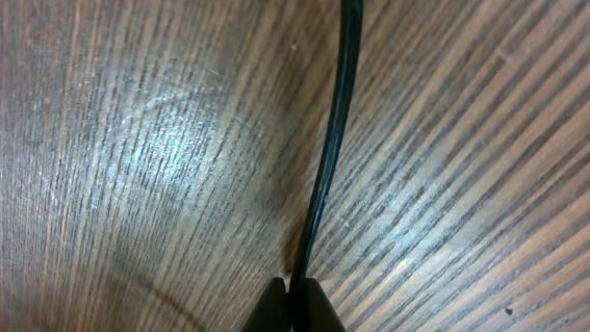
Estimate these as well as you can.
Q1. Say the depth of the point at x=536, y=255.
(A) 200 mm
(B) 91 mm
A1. (B) 91 mm

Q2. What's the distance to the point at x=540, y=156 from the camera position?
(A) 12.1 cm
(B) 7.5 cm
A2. (B) 7.5 cm

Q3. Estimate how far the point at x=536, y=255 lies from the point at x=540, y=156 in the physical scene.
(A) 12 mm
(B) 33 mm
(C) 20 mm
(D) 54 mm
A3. (B) 33 mm

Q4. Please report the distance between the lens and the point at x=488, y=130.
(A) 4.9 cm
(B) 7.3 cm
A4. (B) 7.3 cm

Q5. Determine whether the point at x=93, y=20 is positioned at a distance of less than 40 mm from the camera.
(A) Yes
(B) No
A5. (B) No

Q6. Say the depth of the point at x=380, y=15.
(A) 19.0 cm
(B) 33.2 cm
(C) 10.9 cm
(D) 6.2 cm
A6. (D) 6.2 cm

